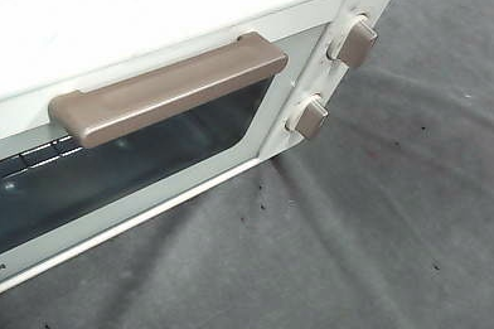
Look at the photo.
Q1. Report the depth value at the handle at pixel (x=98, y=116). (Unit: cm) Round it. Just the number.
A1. 26

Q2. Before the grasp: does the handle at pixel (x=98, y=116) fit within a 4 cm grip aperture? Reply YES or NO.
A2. YES.

